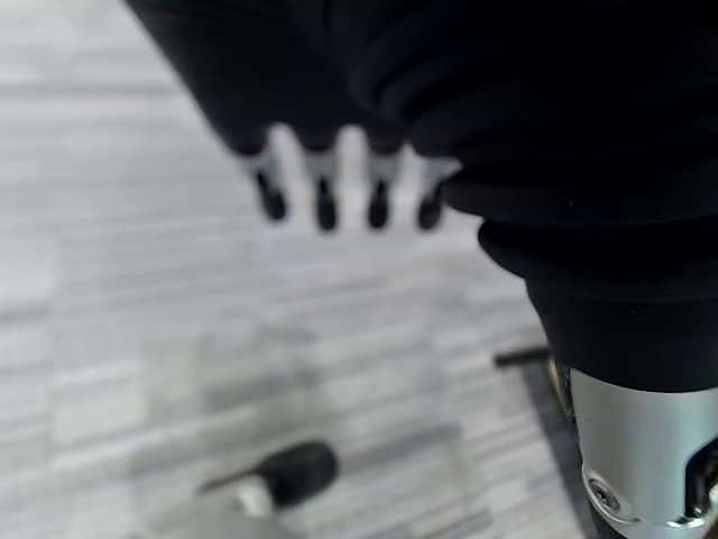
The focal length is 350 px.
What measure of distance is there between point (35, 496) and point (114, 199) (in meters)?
0.391

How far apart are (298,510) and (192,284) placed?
34.4 centimetres

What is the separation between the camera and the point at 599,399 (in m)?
0.113

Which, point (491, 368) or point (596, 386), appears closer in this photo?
point (596, 386)

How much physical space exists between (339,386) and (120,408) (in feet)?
0.922

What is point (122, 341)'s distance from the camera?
0.466m

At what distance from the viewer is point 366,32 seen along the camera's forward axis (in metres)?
0.067

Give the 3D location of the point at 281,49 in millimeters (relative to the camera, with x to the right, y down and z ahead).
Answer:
(-20, -55, 80)

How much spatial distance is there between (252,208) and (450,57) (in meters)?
0.561

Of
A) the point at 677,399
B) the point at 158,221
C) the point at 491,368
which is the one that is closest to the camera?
the point at 677,399

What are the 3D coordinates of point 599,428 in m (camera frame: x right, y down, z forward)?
(0.078, 0.047, 0.119)

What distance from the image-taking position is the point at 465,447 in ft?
1.819

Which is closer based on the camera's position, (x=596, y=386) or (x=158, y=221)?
(x=596, y=386)

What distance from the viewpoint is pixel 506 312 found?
0.658 metres

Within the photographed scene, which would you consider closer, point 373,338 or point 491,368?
point 373,338

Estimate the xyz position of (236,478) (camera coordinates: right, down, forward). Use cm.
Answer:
(-16.8, 24.3, 45.3)

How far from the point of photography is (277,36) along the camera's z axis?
78 millimetres

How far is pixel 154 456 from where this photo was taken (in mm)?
437

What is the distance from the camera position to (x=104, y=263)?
491 mm

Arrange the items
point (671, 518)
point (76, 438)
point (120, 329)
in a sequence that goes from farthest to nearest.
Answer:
1. point (120, 329)
2. point (76, 438)
3. point (671, 518)

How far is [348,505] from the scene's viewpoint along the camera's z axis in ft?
1.582

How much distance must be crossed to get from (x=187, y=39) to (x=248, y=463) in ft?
1.615

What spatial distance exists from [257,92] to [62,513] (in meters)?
0.536
